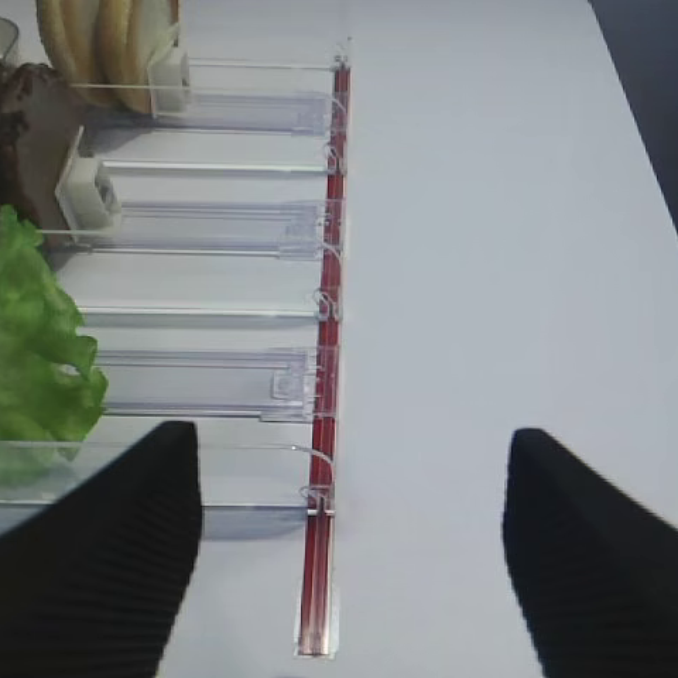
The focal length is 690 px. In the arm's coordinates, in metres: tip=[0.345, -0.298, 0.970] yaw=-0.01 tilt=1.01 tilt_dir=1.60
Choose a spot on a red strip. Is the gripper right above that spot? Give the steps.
Red strip: at (319, 528)
Where the gripper would land: (386, 656)
Gap right in the picture ~ -0.027 m
Gap up in the picture ~ 0.049 m
Picture right, in the arm's axes = (cos(yaw), sin(yaw)) = (cos(-0.01), sin(-0.01)) = (1.000, -0.010)
Picture up, in the arm's axes = (-sin(yaw), cos(yaw)) = (0.010, 1.000)
Move = gap right * picture right + gap up * picture up = -0.027 * (1.000, -0.010) + 0.049 * (0.010, 1.000) = (-0.027, 0.049) m
New position = tip + move = (0.345, -0.298) + (-0.027, 0.049) = (0.318, -0.249) m
Length of the move = sqrt((-0.027)**2 + 0.049**2) = 0.056 m
Lined up (within 0.02 m)? 0.056 >= 0.02, so no
